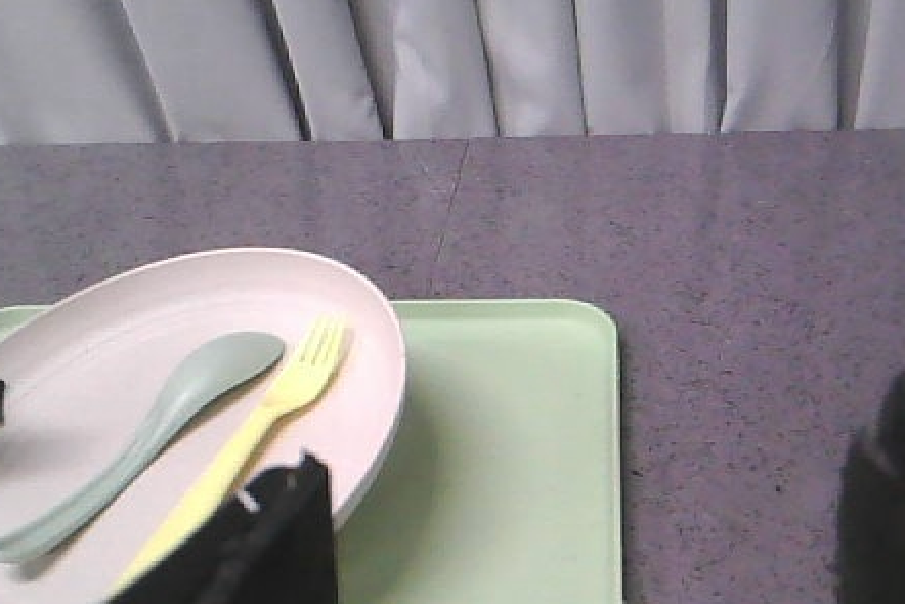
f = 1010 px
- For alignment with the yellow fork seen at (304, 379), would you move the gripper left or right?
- Left.
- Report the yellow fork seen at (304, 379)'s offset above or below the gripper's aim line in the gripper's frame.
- Down: 15.1 cm.
